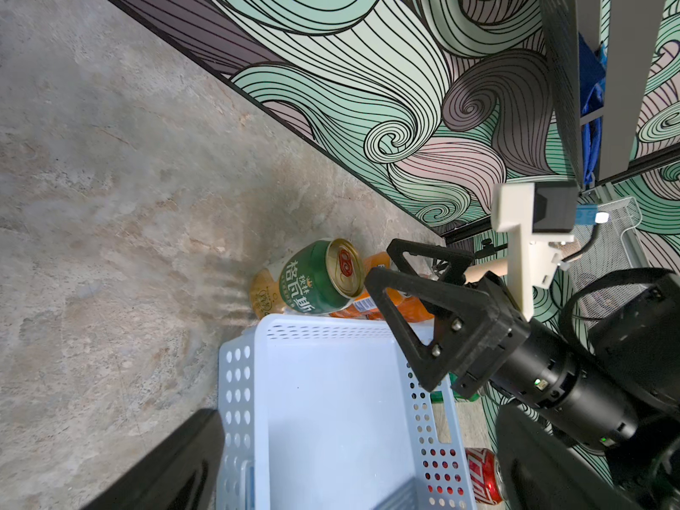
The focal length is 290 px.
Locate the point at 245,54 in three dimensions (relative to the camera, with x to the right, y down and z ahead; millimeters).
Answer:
(-122, -246, 387)

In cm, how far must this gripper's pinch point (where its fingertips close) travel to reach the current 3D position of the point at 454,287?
11.6

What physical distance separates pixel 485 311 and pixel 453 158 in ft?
1.749

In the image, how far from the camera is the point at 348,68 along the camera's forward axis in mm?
422

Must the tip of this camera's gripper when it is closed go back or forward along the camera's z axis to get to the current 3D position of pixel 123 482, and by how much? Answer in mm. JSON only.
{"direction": "back", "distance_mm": 27}

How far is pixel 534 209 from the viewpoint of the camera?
0.195 meters

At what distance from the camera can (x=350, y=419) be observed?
0.365m

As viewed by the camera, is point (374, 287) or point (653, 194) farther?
point (653, 194)

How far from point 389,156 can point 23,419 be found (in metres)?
0.579

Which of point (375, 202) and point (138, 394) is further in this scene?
point (375, 202)

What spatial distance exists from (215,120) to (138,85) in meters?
0.075

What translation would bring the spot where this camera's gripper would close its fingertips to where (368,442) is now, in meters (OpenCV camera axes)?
(0.033, 0.183, 0.282)

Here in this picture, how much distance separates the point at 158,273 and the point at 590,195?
0.954 meters

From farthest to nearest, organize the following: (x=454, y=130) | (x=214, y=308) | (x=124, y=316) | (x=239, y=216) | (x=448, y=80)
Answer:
(x=454, y=130) → (x=448, y=80) → (x=239, y=216) → (x=214, y=308) → (x=124, y=316)

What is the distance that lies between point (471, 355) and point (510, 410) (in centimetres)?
9.9

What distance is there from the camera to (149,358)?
232mm

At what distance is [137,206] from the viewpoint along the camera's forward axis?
0.851ft

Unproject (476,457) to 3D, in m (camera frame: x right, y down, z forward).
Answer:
(0.206, 0.285, 0.410)

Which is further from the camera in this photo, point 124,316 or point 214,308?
point 214,308

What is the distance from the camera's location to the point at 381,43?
39.5 centimetres

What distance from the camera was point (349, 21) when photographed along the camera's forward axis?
368mm

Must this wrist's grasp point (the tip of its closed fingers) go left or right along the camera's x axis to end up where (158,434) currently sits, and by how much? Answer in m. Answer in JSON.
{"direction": "left", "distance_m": 0.141}

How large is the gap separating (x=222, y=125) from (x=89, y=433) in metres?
0.302

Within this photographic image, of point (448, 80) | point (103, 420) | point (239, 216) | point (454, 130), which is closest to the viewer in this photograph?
point (103, 420)

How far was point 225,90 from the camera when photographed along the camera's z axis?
0.376 metres

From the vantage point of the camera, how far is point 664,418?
0.178m

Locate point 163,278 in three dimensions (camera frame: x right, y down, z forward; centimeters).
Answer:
(-15.1, 1.9, 25.7)
